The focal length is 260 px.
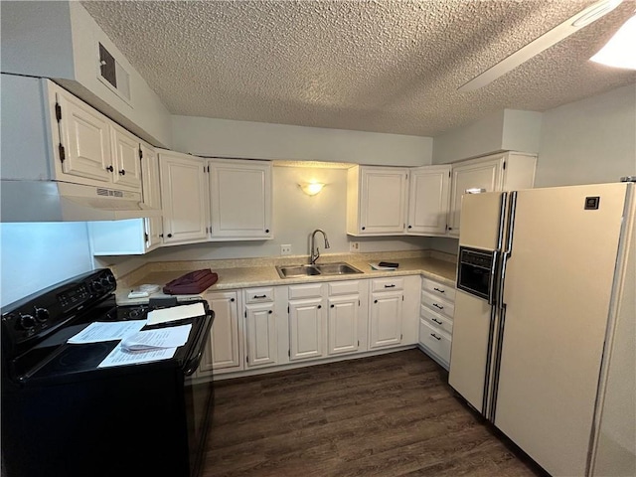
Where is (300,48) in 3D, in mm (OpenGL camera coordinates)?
(-92, 1008, -1375)

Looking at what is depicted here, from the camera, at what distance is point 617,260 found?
120 cm

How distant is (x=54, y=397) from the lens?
1024 millimetres

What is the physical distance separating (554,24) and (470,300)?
1.67 meters

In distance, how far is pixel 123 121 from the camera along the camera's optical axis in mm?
1535

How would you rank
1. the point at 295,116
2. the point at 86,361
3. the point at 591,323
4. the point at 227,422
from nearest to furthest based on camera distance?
the point at 86,361
the point at 591,323
the point at 227,422
the point at 295,116

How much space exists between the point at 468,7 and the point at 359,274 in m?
2.03

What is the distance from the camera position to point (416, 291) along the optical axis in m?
2.79

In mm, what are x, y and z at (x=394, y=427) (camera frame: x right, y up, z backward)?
(552, -1374, -1885)

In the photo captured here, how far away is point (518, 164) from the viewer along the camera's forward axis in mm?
2279

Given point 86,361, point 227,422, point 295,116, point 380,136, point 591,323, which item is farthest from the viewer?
point 380,136

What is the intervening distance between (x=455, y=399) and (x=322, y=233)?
6.58 feet

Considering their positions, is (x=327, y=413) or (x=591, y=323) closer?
(x=591, y=323)

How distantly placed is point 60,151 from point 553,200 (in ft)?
7.73

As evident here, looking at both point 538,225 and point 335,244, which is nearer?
point 538,225

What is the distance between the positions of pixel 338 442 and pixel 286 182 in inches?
94.5

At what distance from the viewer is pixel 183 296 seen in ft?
6.18

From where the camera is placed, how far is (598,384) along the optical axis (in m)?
1.27

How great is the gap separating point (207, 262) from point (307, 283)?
3.74 feet

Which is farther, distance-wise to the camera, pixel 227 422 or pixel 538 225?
pixel 227 422

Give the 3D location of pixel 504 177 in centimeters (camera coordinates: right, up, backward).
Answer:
(164, 54, -228)

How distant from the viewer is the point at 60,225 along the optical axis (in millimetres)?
1404

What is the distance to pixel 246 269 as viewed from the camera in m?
2.76
